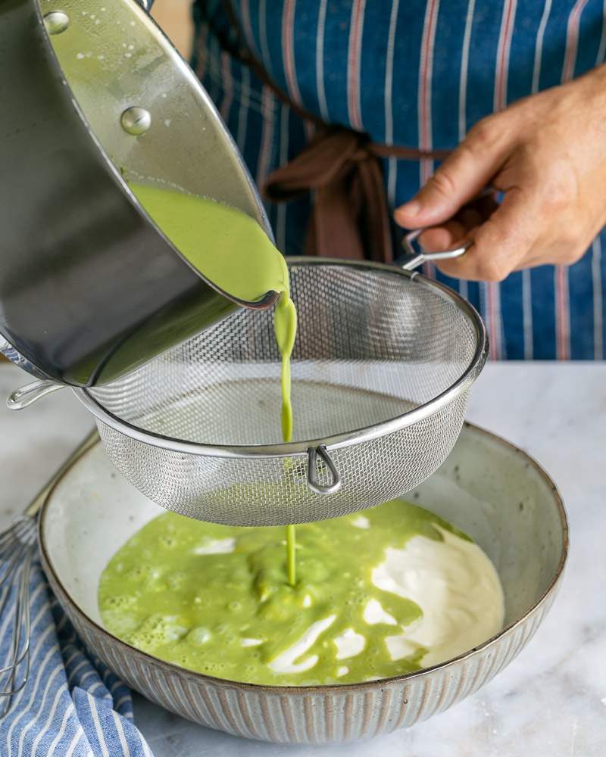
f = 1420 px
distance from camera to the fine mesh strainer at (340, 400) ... 73.9 centimeters
